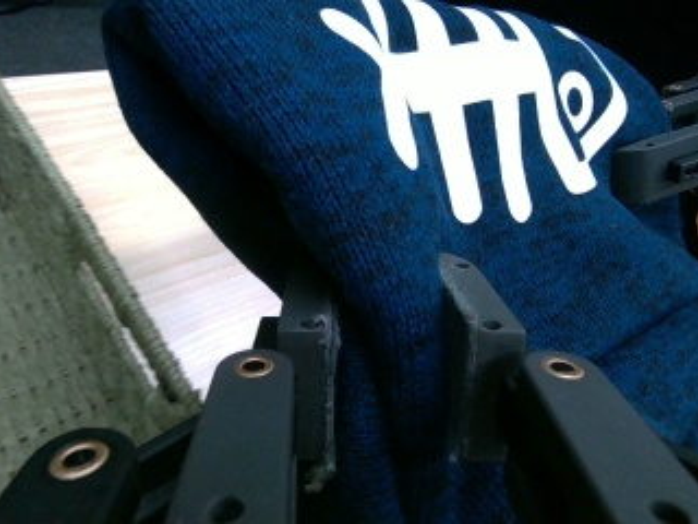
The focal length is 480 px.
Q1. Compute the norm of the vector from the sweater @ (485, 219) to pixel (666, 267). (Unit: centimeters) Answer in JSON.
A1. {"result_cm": 7.3}

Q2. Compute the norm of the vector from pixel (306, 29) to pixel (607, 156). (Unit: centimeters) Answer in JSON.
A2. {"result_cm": 14.2}

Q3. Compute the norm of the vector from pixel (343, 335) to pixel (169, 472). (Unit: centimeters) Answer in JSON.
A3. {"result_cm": 3.7}

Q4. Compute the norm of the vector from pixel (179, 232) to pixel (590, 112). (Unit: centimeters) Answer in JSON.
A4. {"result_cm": 29.0}

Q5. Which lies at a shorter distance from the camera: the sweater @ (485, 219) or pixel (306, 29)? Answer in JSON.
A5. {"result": "pixel (306, 29)"}

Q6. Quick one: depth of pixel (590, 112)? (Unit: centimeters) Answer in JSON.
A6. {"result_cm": 17.2}

